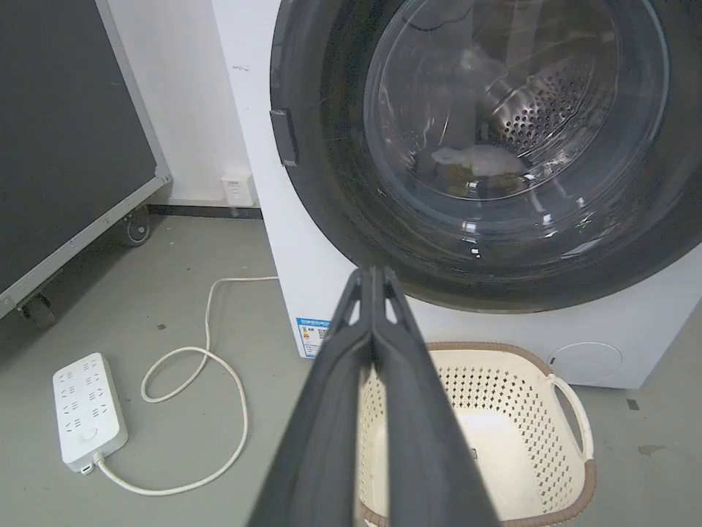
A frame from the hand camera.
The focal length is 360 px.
From the look of it, the perforated steel drum located at [548, 110] is 14.9 inches from the camera.
In camera coordinates, the black flight case located at [22, 146] has a depth of 29.8 inches.
Seen from the camera, the point at [553, 320] lies at a depth of 20.5 inches.
The point at [166, 415] has a depth from the camera of 26.9 inches.
The range from the camera to the point at [37, 50] is 29.7 inches.
